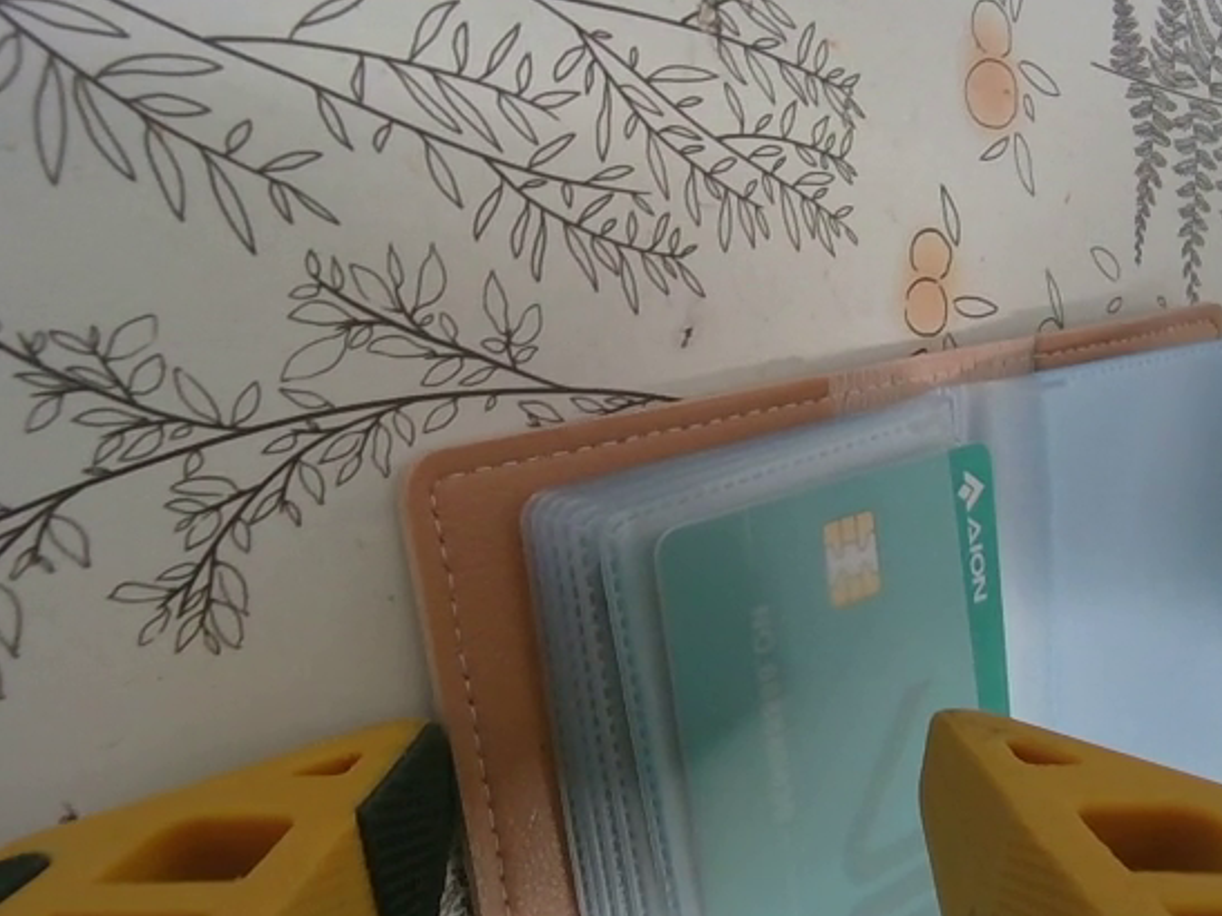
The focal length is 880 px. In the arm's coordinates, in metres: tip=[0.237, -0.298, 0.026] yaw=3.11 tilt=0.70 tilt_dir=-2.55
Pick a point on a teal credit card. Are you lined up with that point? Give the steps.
Teal credit card: at (832, 611)
Spot straight below the gripper: (652, 740)
Error right in the picture ≈ 0.027 m
Error up in the picture ≈ 0.010 m
Picture right, in the arm's axes = (cos(yaw), sin(yaw)) = (cos(3.11), sin(3.11)) = (-1.000, 0.032)
Picture up, in the arm's axes = (-sin(yaw), cos(yaw)) = (-0.032, -1.000)
Move = error right × picture right + error up × picture up = 0.027 × (-1.000, 0.032) + 0.010 × (-0.032, -1.000) = (-0.027, -0.009) m
Goal = tip + move = (0.237, -0.298) + (-0.027, -0.009) = (0.210, -0.307) m
Length of the move = √((-0.027)² + (-0.009)²) = 0.028 m
Lined up (within 0.02 m)? 0.028 ≥ 0.02, so no
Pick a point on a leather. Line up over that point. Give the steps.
Leather: at (468, 492)
Spot straight below the gripper: (652, 740)
Error right in the picture ≈ -0.017 m
Error up in the picture ≈ 0.028 m
Picture right, in the arm's axes = (cos(yaw), sin(yaw)) = (cos(3.11), sin(3.11)) = (-1.000, 0.032)
Picture up, in the arm's axes = (-sin(yaw), cos(yaw)) = (-0.032, -1.000)
Move = error right × picture right + error up × picture up = -0.017 × (-1.000, 0.032) + 0.028 × (-0.032, -1.000) = (0.016, -0.029) m
Goal = tip + move = (0.237, -0.298) + (0.016, -0.029) = (0.253, -0.327) m
Length of the move = √(0.016² + (-0.029)²) = 0.033 m
Lined up to begin with (within 0.02 m)? 0.033 ≥ 0.02, so no
